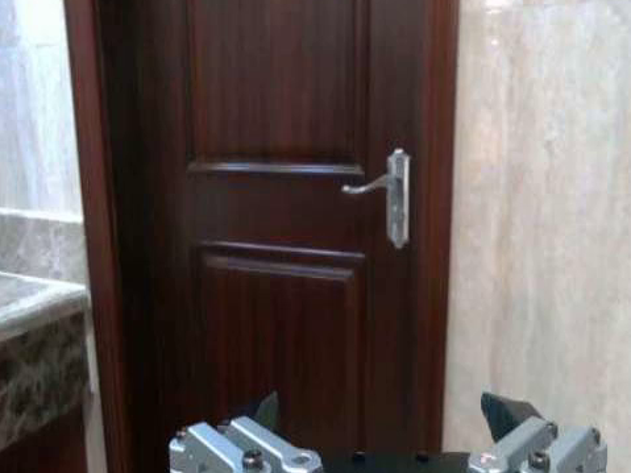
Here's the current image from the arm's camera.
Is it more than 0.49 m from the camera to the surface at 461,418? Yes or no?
Yes
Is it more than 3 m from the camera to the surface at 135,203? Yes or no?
No
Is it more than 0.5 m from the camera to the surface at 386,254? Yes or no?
Yes
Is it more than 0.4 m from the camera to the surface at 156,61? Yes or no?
Yes
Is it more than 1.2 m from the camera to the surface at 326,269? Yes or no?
No
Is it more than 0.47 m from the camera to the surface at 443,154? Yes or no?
Yes
